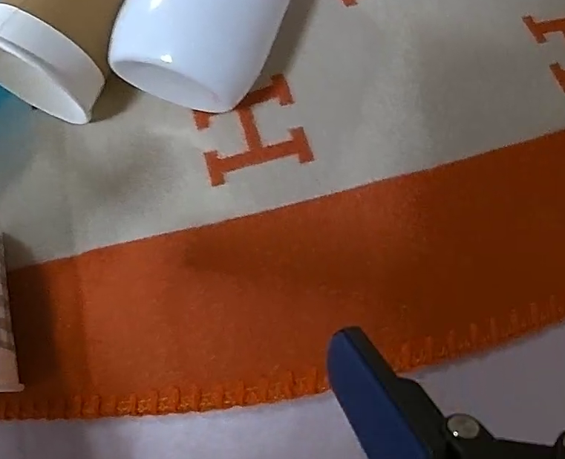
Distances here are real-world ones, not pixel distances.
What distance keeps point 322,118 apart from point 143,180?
0.083 m

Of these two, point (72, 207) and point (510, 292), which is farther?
point (72, 207)

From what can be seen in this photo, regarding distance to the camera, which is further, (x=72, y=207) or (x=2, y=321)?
(x=72, y=207)

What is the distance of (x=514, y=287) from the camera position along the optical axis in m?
0.167

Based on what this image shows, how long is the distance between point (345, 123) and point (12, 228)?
16.7 centimetres

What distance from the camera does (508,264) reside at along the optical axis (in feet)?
0.555

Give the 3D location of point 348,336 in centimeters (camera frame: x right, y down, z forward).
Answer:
(1.8, 2.7, 11.4)

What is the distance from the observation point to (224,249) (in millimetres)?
184

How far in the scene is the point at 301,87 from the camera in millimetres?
192

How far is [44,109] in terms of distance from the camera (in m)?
0.203

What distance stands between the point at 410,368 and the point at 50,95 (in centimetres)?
20.3

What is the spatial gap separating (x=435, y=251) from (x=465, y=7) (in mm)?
117

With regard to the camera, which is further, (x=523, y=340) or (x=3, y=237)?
(x=3, y=237)

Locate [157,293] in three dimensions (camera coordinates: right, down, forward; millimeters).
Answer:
(-52, 27, 184)

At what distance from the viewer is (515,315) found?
0.165 m

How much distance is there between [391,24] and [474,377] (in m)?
0.154

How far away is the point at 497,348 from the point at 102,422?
6.65 inches

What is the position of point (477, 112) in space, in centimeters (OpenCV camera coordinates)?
(8.8, -4.8, 18.1)

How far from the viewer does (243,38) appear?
0.156 metres

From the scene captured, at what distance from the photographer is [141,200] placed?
0.192m

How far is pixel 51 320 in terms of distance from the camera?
18.7cm
